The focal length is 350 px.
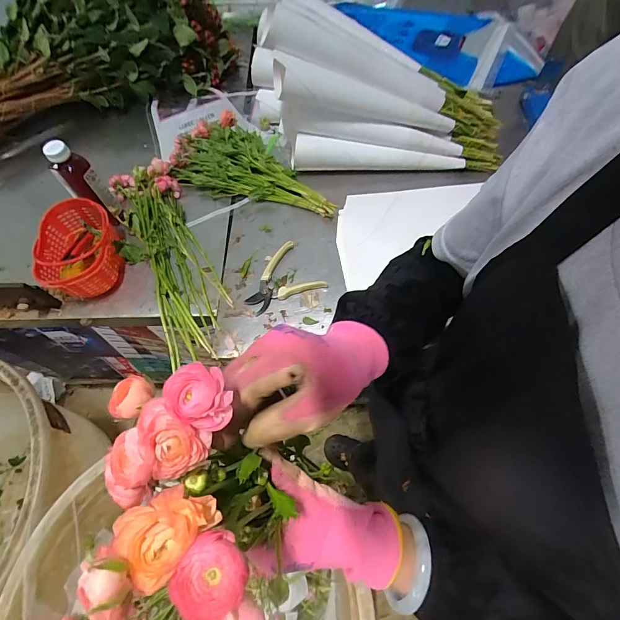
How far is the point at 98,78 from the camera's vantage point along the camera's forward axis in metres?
1.013

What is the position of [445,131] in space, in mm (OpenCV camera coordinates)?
(317, -418, 820)

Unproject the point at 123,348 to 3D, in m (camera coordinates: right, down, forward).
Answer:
(-0.565, 0.116, 1.063)

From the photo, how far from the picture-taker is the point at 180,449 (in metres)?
0.188

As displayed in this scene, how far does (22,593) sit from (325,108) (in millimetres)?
1215

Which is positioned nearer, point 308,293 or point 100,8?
point 308,293

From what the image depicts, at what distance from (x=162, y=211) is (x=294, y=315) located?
0.425 meters

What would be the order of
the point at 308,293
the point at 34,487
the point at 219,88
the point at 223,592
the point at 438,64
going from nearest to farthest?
the point at 223,592 < the point at 308,293 < the point at 34,487 < the point at 438,64 < the point at 219,88

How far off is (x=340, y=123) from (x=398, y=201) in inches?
8.72

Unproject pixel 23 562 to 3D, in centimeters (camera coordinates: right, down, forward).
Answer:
(-60.6, 53.3, 74.1)

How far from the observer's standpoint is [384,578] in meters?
0.266

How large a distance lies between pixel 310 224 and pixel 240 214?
180 millimetres

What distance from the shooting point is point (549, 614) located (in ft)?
0.851

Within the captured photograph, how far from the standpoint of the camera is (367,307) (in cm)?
30.2

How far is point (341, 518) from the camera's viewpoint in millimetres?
267

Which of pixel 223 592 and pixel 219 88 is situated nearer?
pixel 223 592

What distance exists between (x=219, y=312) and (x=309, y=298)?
189mm

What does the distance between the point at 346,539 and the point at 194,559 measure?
151 mm

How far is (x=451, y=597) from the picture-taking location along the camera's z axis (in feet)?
0.867

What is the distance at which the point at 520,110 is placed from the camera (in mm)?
969

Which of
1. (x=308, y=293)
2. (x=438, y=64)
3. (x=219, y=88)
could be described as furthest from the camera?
(x=219, y=88)

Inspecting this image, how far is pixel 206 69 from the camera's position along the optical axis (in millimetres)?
1139

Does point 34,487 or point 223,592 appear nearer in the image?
point 223,592
